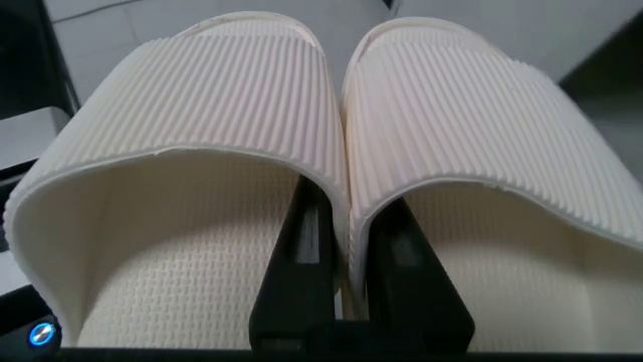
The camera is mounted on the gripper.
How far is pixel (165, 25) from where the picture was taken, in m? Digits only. 0.762
